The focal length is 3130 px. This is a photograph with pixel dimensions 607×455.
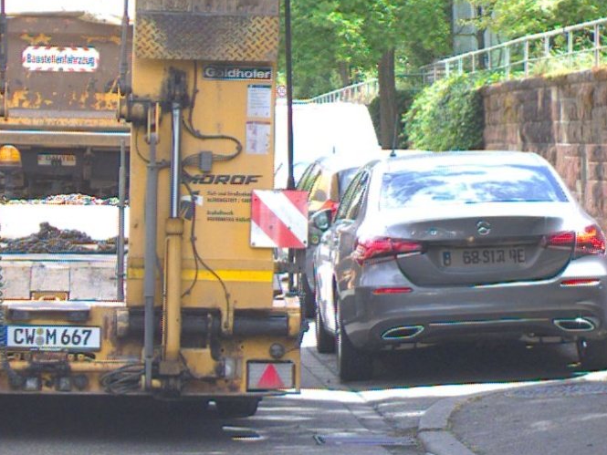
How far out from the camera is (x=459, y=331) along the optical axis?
763 inches

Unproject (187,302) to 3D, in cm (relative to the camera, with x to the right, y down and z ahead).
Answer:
(-56, 36, 1516)

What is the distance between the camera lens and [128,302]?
15678mm

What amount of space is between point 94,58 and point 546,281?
7740 mm

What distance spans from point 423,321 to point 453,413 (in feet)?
5.07

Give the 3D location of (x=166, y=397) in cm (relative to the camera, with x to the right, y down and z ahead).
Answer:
(-66, 82, 1518)

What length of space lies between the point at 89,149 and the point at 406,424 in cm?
964

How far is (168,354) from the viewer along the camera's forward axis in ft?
50.3

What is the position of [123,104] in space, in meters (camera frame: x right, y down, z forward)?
(-1.51, -1.03, 26.23)

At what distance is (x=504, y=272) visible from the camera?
19.4 meters

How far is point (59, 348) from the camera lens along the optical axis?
15340 mm

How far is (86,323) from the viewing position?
15.3 metres

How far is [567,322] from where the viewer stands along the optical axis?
19.4 metres

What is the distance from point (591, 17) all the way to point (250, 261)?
65.2 feet

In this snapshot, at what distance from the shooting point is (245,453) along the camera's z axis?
620 inches

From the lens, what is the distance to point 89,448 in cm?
1593
